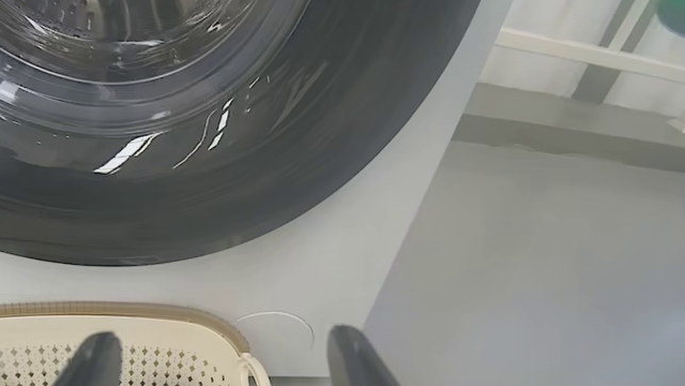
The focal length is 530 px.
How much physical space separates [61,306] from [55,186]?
0.473 feet

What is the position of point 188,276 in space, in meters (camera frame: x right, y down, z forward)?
(-0.138, 0.075, 0.459)

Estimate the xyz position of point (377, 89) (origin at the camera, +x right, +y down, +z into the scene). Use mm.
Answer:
(20, -66, 361)

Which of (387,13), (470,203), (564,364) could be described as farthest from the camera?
(470,203)

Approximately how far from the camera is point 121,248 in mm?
378

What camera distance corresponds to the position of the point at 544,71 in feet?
5.32

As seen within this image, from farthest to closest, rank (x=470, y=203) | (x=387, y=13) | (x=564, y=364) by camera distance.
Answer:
(x=470, y=203), (x=564, y=364), (x=387, y=13)

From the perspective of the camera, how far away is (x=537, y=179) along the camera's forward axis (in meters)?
1.29

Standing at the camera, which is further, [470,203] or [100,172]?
[470,203]

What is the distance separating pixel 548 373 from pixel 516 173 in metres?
0.62

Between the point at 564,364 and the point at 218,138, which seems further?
the point at 564,364

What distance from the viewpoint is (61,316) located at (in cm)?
43.1

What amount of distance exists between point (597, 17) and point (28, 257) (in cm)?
139.7

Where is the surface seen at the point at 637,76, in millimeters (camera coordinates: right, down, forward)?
(774, -304, 1613)

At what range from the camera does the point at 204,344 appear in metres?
0.47

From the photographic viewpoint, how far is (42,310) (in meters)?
0.42

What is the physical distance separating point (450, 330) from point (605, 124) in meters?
0.98

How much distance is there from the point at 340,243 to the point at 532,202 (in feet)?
2.61

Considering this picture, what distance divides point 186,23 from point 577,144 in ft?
4.12

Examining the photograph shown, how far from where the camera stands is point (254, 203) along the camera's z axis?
38.4 centimetres

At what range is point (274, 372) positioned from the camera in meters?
0.58

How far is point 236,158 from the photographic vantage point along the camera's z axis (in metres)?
0.37

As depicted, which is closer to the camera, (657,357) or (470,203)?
(657,357)
